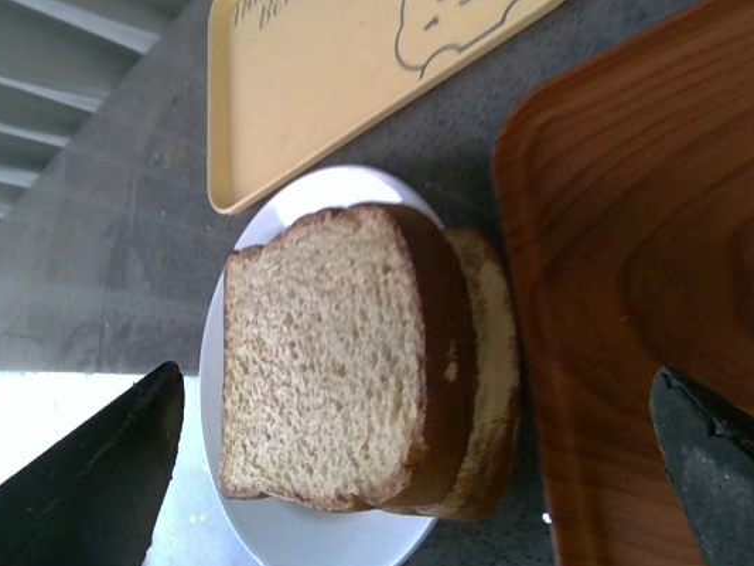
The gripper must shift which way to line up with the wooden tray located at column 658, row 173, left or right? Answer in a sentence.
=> To grasp the wooden tray located at column 658, row 173, the jaws have to slide right.
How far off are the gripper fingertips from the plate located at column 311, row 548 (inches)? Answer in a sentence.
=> The distance separating the plate located at column 311, row 548 from the fingertips is 7.9 in.
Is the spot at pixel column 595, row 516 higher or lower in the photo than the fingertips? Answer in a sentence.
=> In the photo, the spot at pixel column 595, row 516 appears lower than the fingertips.
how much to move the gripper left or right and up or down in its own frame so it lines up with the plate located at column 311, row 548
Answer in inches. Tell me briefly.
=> Go 1.4 in left and 7.1 in down.
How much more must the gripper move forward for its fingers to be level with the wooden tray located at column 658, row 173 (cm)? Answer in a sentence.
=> The approach depth from the fingertips to the wooden tray located at column 658, row 173 is about 11.9 cm.
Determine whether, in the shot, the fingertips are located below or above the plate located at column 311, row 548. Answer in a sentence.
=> In the shot, the fingertips are above the plate located at column 311, row 548.
